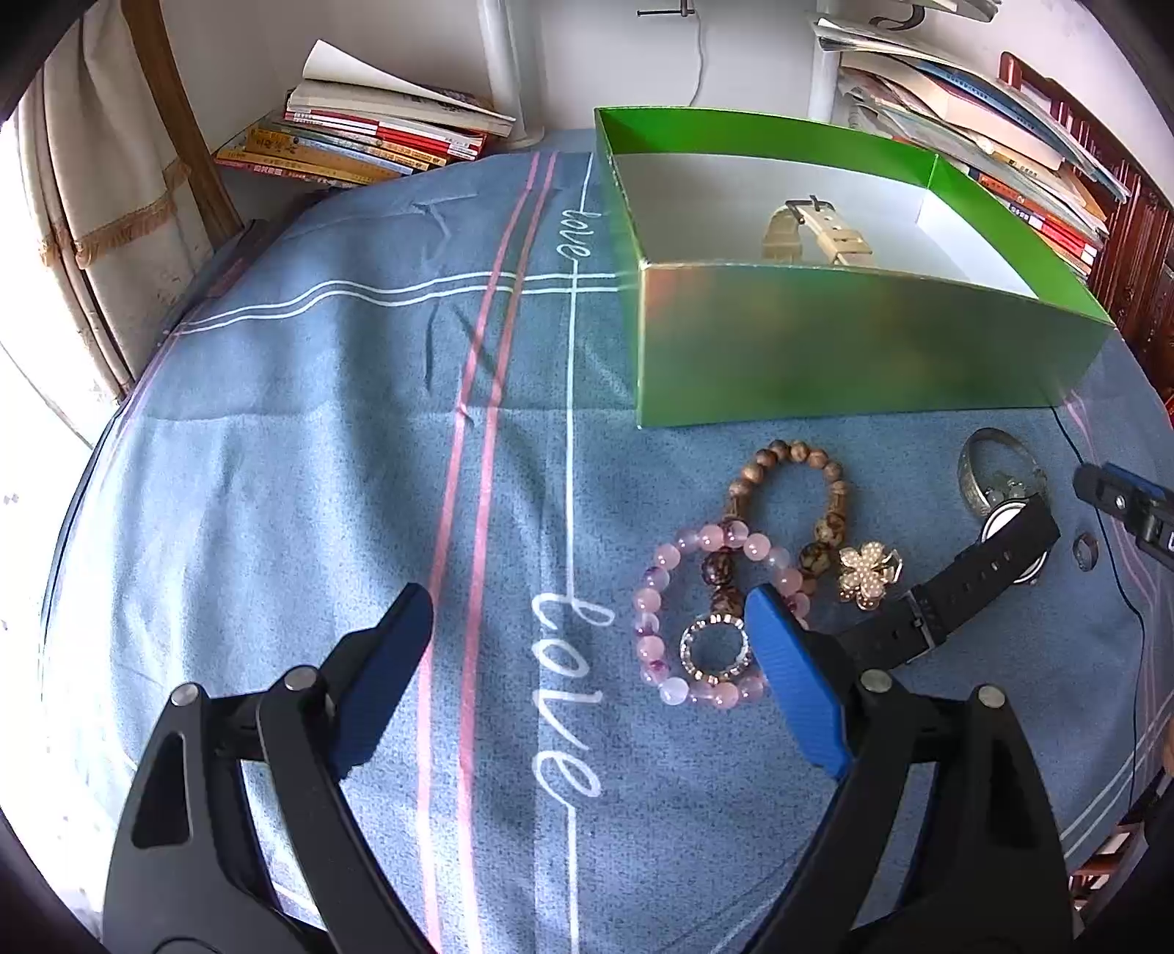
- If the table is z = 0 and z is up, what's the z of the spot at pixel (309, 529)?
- Its height is 0.0 cm.
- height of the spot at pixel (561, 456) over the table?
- It's 0.0 cm up.
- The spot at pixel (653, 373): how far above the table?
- It's 3.2 cm up.
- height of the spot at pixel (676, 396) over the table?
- Its height is 1.9 cm.
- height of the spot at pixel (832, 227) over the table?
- It's 5.8 cm up.
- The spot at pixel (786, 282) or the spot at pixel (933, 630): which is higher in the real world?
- It's the spot at pixel (786, 282).
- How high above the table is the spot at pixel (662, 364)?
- Its height is 3.6 cm.
